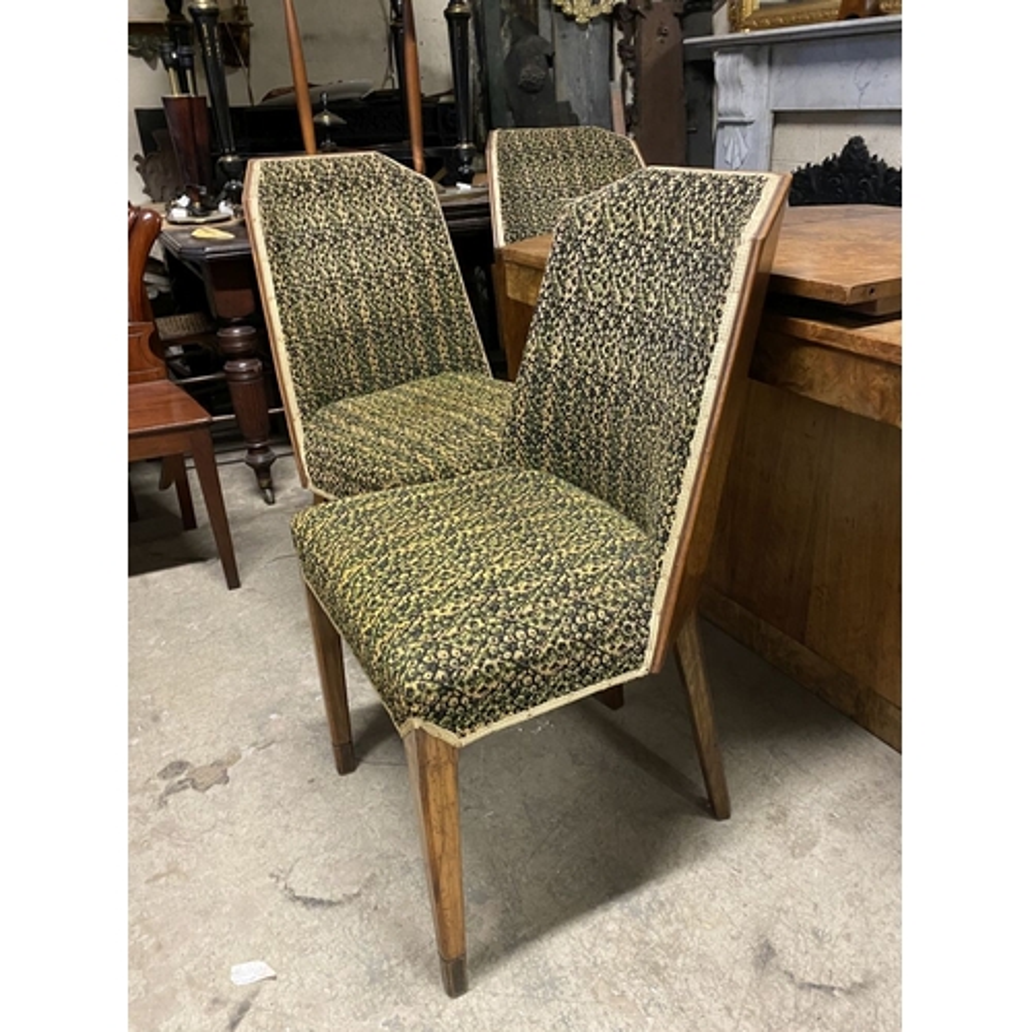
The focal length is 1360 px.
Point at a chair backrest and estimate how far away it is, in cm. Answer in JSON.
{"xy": [651, 353], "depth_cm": 162.8}
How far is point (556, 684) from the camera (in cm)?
152.0
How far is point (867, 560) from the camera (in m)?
1.912
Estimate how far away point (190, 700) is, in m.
2.201
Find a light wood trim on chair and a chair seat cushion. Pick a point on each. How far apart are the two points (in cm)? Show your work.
Light wood trim on chair: at (719, 440), depth: about 153.2 cm
Chair seat cushion: at (484, 595), depth: about 153.3 cm
Offset across the image: about 31.8 cm
Depth offset = 153.3 - 153.2 = 0.1 cm
Straight-line distance = sqrt(offset across the image^2 + depth offset^2) = sqrt(31.8^2 + 0.1^2) = 31.8 cm
